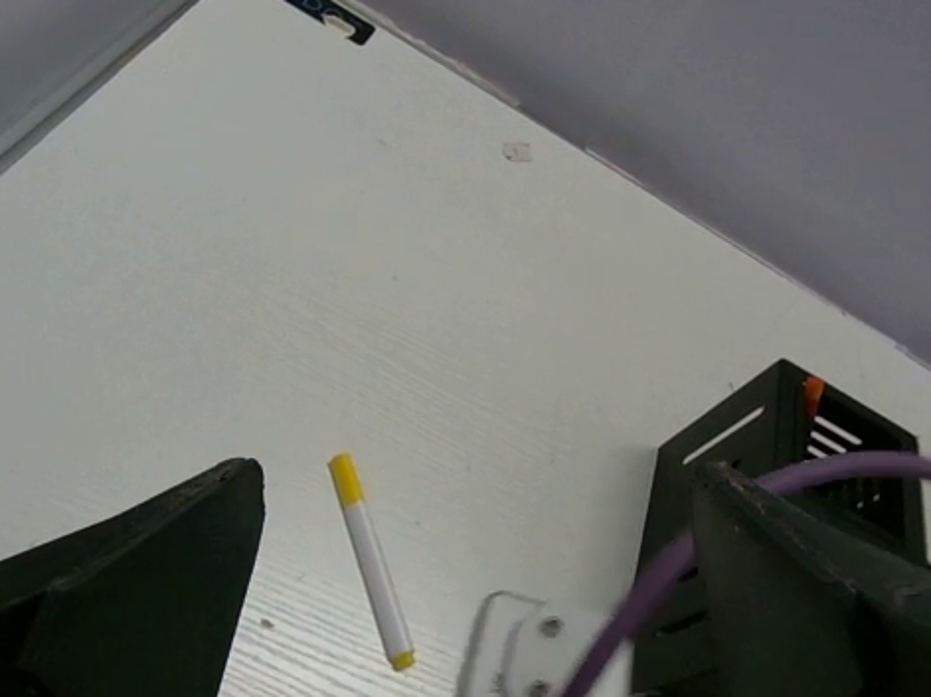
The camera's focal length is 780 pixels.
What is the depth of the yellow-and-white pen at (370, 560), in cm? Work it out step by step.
Physical size ≈ 12.2 cm
Edge pixels: (336, 457), (405, 668)
Size in pixels = √((405 − 336)² + (668 − 457)²) = 222 px
Depth = focal length × physical size / size in pixels = 780 × 12.2 / 222 = 42.9 cm
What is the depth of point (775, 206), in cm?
72.9
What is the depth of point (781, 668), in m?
0.10
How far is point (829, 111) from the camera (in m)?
0.65
